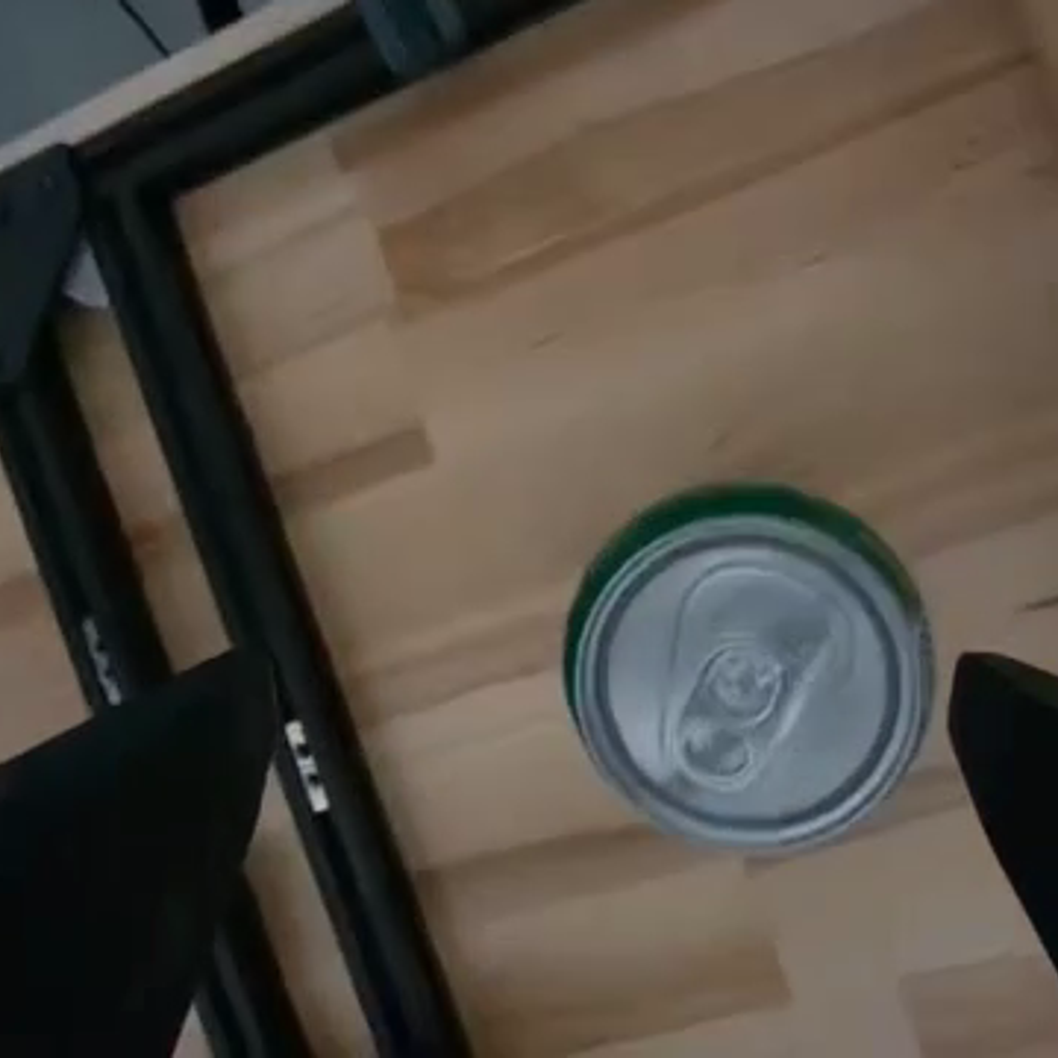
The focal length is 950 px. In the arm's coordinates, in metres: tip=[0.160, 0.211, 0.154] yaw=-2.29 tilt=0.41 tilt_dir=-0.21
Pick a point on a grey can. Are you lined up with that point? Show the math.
Grey can: at (750, 671)
Going straight down, the gripper lands at: (672, 658)
Error right in the picture ≈ 0.013 m
Error up in the picture ≈ -0.002 m
Picture right, in the arm's axes = (cos(yaw), sin(yaw)) = (cos(-2.29), sin(-2.29)) = (-0.659, -0.752)
Picture up, in the arm's axes = (-sin(yaw), cos(yaw)) = (0.752, -0.659)
Move = error right × picture right + error up × picture up = 0.013 × (-0.659, -0.752) + (-0.002) × (0.752, -0.659) = (-0.010, -0.008) m
New position = tip + move = (0.160, 0.211) + (-0.010, -0.008) = (0.150, 0.203) m
Distance to move = √((-0.010)² + (-0.008)²) = 0.013 m
Lined up (within 0.02 m)? 0.013 < 0.02, so yes
